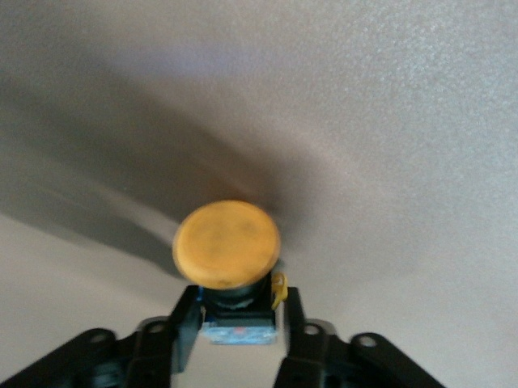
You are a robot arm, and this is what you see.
> Can you tell how far the tiny orange-capped push-button is from the camera?
Options: 2.1 in | 0.5 in | 4.4 in | 1.0 in
4.4 in
> How much is the width of the tiny orange-capped push-button?
Options: 0.8 in | 0.4 in | 1.5 in
1.5 in
